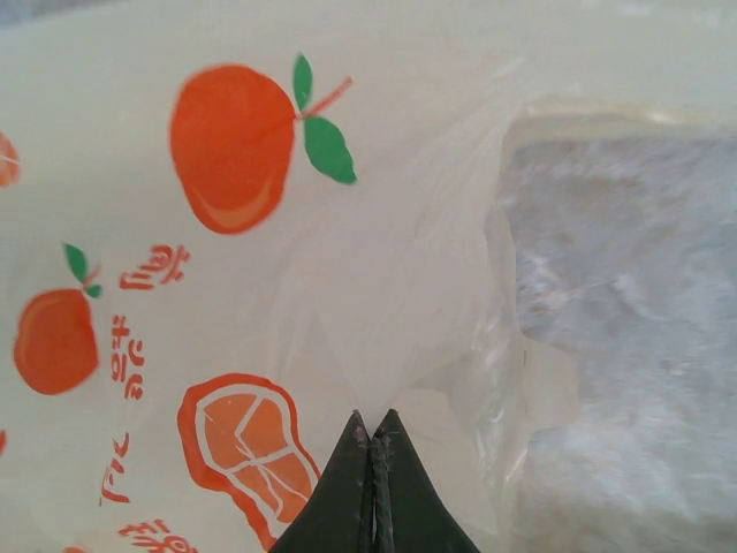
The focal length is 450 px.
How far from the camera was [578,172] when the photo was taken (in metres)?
0.207

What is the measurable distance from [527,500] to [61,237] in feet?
0.843

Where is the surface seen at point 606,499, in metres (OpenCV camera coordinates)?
(0.102, 0.094, 0.191)

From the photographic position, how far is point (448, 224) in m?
0.206

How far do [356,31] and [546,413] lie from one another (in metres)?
0.202

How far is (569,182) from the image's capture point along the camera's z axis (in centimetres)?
20.7

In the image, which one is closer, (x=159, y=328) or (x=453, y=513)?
(x=453, y=513)

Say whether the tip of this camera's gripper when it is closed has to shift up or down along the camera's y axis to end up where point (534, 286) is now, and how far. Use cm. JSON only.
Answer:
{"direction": "up", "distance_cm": 2.9}

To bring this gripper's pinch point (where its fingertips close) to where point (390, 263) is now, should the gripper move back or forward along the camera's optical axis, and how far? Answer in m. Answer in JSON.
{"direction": "forward", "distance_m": 0.111}

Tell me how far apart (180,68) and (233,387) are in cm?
16.5

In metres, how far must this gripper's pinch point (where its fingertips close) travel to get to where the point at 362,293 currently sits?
0.115

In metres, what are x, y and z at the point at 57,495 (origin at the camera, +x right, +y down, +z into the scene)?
(-0.148, 0.104, 0.213)

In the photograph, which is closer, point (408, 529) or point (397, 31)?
point (408, 529)

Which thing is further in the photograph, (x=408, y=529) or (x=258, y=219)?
(x=258, y=219)

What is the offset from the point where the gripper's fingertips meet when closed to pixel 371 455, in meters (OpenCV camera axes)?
(-0.001, -0.004, -0.023)

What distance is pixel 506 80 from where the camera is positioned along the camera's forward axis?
0.213 meters

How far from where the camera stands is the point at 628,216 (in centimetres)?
20.3

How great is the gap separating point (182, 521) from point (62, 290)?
12.7cm

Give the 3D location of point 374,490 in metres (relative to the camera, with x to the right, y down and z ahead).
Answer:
(0.001, 0.033, 0.071)

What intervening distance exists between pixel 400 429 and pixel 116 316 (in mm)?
191

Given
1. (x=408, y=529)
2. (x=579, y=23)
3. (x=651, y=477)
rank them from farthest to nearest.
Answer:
(x=579, y=23) → (x=651, y=477) → (x=408, y=529)

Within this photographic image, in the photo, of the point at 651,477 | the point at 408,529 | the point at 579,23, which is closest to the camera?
the point at 408,529

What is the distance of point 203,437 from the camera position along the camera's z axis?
8.20 inches

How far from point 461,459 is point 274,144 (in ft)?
0.556

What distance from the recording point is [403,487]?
0.063 metres

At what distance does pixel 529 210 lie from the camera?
207 millimetres

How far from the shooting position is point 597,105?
209 mm
